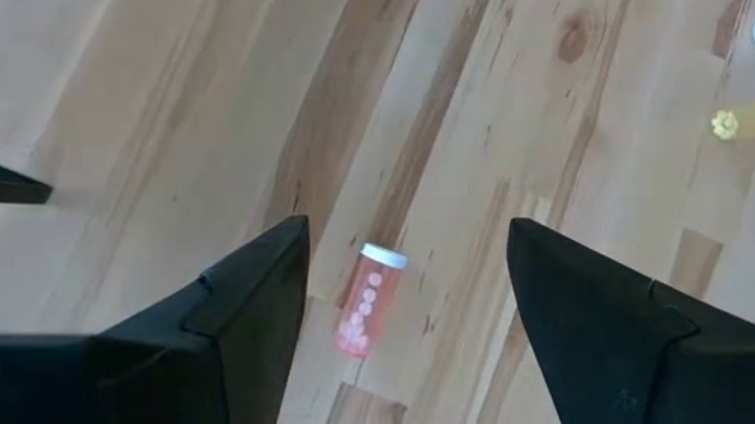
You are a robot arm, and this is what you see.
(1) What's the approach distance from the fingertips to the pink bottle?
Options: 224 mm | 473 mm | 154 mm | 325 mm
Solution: 154 mm
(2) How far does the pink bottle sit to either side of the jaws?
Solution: 15 mm to the left.
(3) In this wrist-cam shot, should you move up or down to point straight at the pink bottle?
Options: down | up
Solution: down
